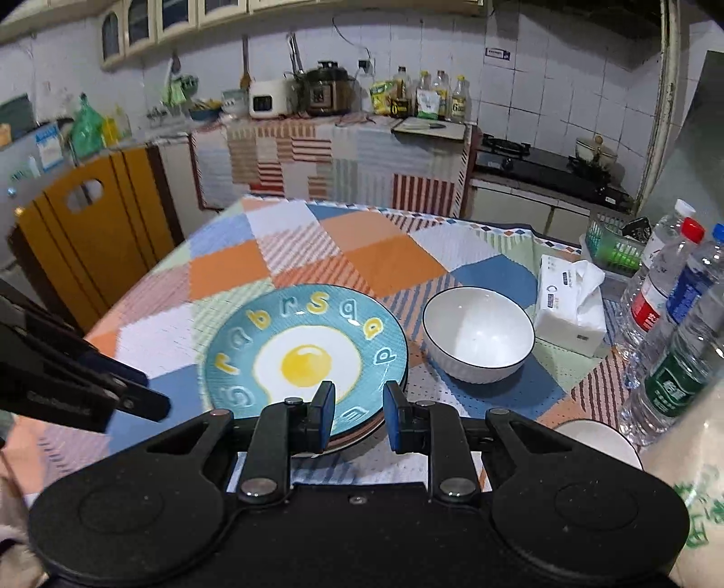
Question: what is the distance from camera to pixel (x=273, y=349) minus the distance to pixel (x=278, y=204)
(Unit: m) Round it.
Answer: -0.32 m.

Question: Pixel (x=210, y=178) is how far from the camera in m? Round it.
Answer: 1.53 m.

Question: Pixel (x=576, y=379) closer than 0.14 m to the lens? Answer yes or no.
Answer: No.

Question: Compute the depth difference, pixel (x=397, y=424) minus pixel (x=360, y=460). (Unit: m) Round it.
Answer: -0.18 m.

